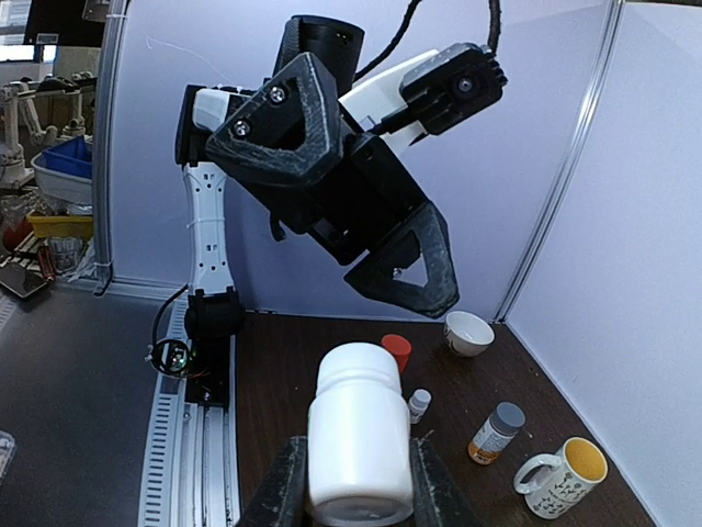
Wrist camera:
Question: As seen in the photo, which lies farther from the camera: the spot at (514,126) or the spot at (329,444)?
1. the spot at (514,126)
2. the spot at (329,444)
Answer: 1

Question: How far from the camera would you say the spot at (601,154) is?
1. 179cm
2. 115cm
3. 73cm
4. 47cm
Answer: 3

Question: Looking at this photo, what's the depth of the spot at (488,209)?
1. 18cm
2. 84cm
3. 39cm
4. 9cm
Answer: 2

Question: The spot at (329,444) is how far from the spot at (488,209)?
1. 84cm
2. 42cm
3. 21cm
4. 11cm
Answer: 1

